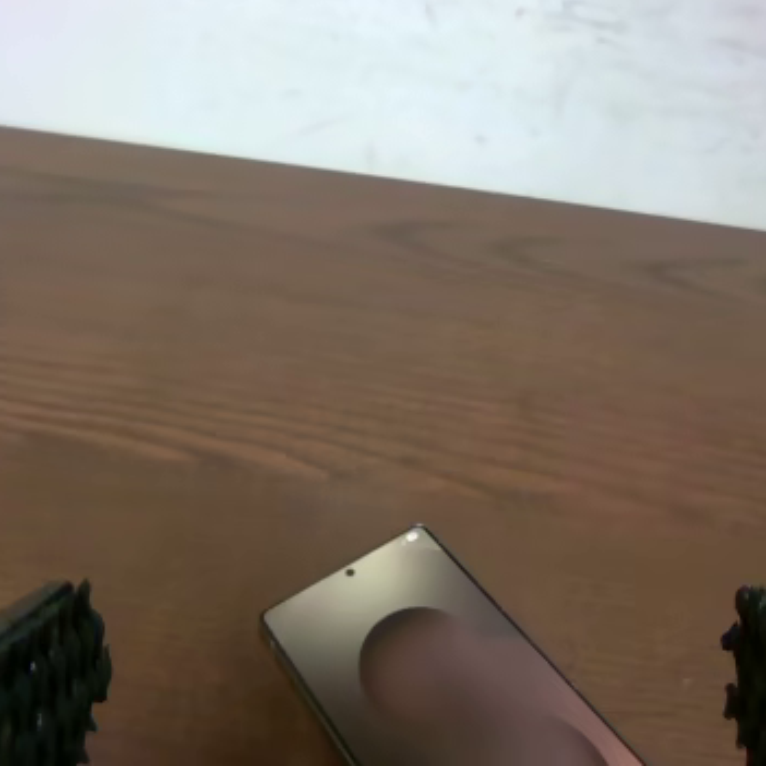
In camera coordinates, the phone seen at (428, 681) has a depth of 248 millimetres.
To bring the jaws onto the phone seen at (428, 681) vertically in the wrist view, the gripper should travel 133 millimetres down.
